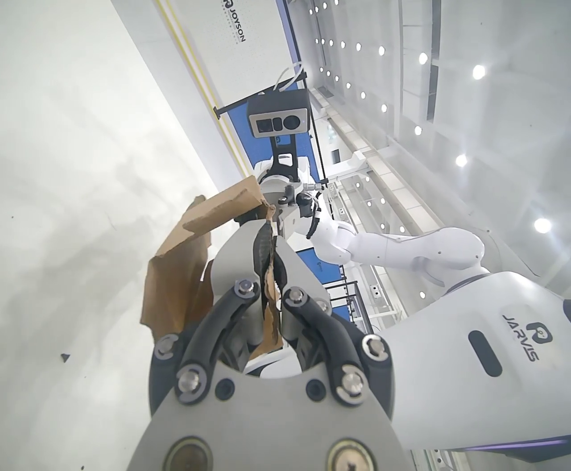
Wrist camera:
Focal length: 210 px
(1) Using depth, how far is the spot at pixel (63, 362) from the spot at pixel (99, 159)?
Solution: Around 232 millimetres, point to point.
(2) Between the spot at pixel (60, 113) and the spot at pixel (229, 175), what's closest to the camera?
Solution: It's the spot at pixel (60, 113).
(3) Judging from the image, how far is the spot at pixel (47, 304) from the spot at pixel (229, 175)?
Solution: Estimated: 2623 millimetres.
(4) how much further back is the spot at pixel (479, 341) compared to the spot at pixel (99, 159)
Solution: It's 53 millimetres farther away.
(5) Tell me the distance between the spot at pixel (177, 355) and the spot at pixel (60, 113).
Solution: Looks like 314 millimetres.
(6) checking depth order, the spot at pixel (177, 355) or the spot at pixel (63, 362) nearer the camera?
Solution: The spot at pixel (177, 355) is closest.
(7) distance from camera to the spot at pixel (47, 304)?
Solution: Maybe 171 millimetres.
